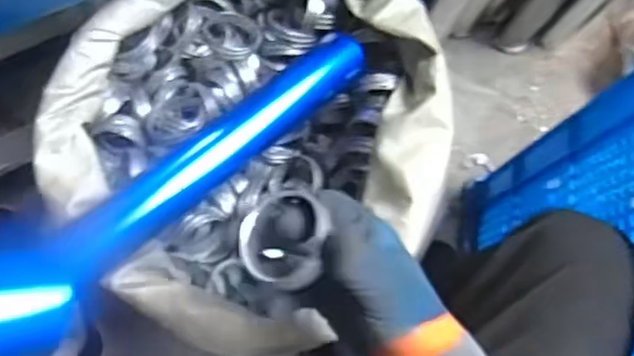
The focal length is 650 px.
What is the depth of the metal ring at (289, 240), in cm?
39.5
